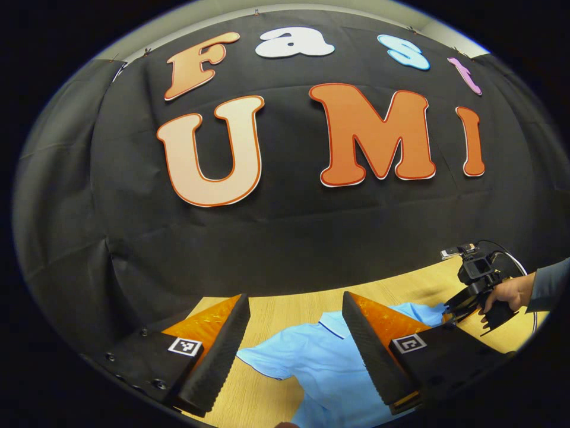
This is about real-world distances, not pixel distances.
The vector from the point at 269,170 to the point at 199,265 has a length of 16 inches.
The vector from the point at 431,164 to the point at 212,172 has a length of 25 inches.
The vector from the point at 229,212 to the point at 323,195 has a length of 10 inches.
The point at 431,164 is at a depth of 16 inches.
